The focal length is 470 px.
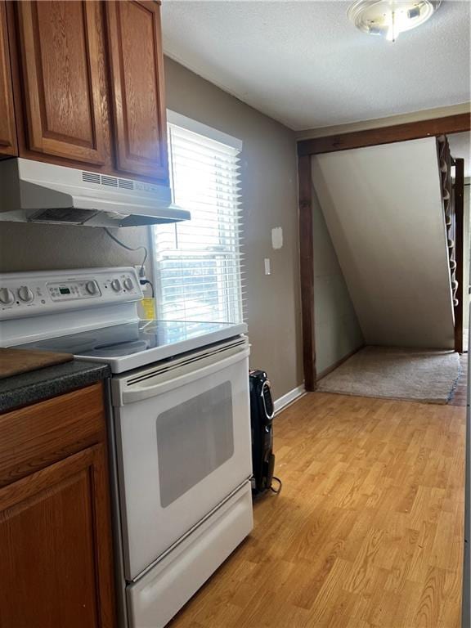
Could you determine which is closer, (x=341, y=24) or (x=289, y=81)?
(x=341, y=24)

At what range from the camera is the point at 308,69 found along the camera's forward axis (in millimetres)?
2607

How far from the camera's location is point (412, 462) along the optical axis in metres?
2.64

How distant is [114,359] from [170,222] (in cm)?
103

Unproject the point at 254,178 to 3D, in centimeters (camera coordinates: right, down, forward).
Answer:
(13, -94, 324)

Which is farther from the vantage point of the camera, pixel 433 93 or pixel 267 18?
pixel 433 93

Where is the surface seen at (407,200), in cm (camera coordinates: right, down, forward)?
(155, -102, 421)

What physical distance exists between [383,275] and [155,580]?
4296 millimetres

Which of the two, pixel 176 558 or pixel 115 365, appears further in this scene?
pixel 176 558

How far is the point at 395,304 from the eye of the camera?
535cm

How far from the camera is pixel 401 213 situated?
436 cm

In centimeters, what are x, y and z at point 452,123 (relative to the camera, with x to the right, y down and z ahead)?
(157, -138, 337)

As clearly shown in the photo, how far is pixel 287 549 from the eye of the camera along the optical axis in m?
1.90

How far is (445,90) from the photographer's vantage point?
120 inches

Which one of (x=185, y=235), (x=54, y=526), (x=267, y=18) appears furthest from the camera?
(x=185, y=235)

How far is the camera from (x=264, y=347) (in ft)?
11.1

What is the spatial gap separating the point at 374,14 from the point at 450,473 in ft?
7.43

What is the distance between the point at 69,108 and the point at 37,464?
3.56 ft

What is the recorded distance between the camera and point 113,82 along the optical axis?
5.38 feet

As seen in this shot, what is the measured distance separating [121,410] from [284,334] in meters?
2.52

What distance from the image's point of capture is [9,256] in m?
1.65

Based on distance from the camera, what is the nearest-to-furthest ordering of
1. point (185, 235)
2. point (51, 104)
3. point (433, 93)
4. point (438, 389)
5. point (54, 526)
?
point (54, 526) < point (51, 104) < point (185, 235) < point (433, 93) < point (438, 389)

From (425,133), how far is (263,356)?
79.9 inches
